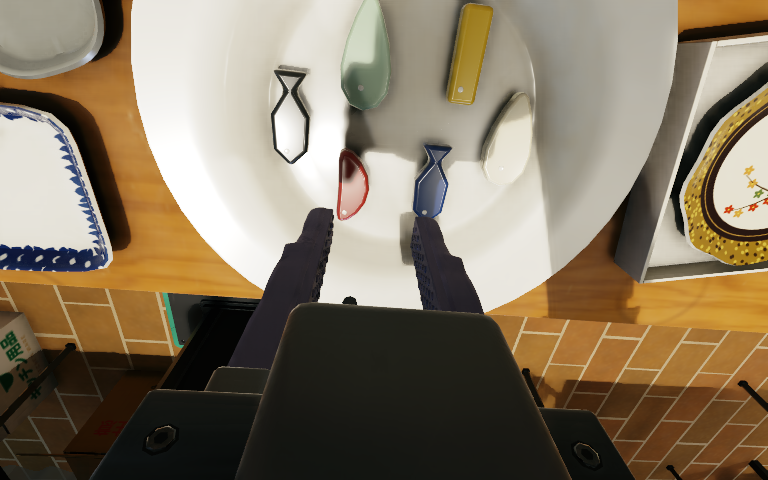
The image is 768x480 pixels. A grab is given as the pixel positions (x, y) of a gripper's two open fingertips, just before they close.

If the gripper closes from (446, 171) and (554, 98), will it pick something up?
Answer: No

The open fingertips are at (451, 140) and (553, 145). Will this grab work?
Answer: No

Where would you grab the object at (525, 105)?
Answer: [[485, 194], [526, 68]]

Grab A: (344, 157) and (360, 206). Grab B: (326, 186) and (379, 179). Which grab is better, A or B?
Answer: B

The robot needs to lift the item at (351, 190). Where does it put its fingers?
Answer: [[321, 180], [386, 186]]

